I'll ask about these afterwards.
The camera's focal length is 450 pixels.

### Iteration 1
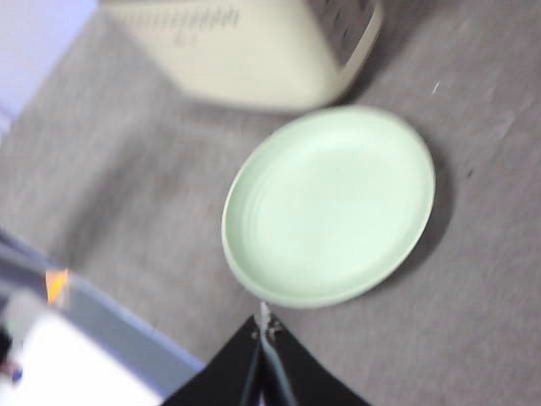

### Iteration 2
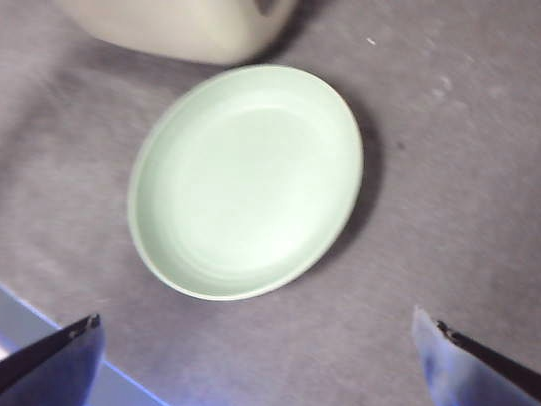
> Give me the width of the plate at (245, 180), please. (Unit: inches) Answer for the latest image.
7.8 inches
